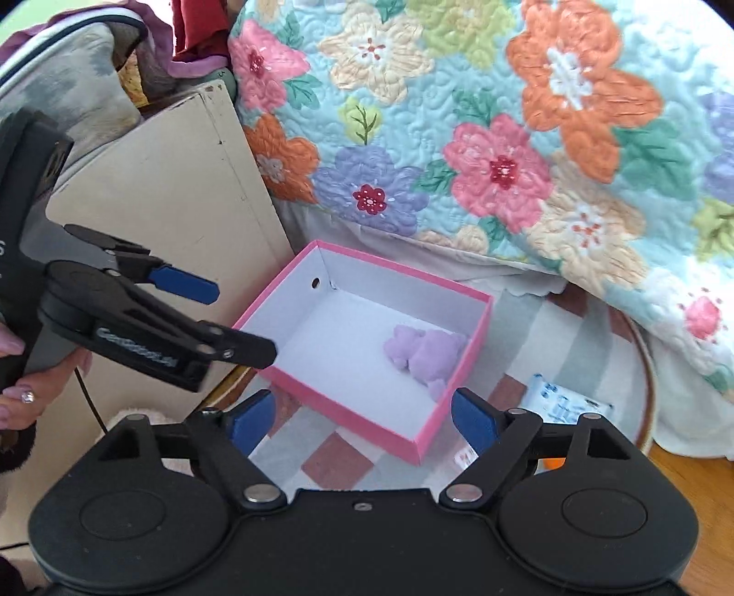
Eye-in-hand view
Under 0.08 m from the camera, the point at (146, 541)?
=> yes
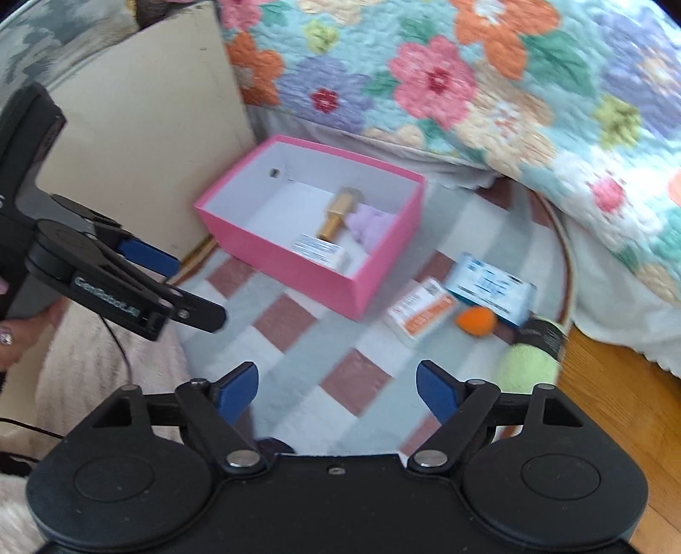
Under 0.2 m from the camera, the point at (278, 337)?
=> no
